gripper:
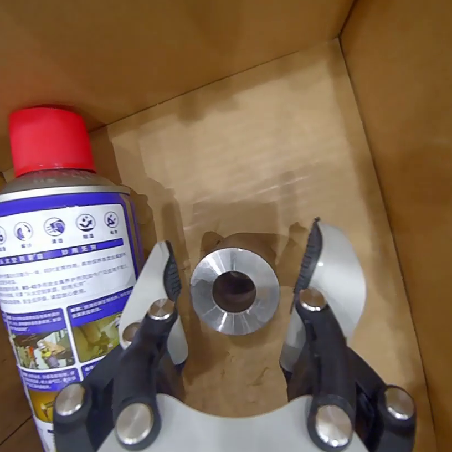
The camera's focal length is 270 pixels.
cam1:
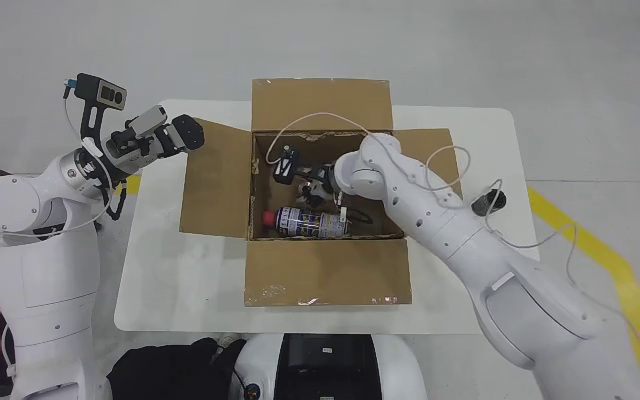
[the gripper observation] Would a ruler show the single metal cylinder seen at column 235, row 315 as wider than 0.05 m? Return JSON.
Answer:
{"result": false}
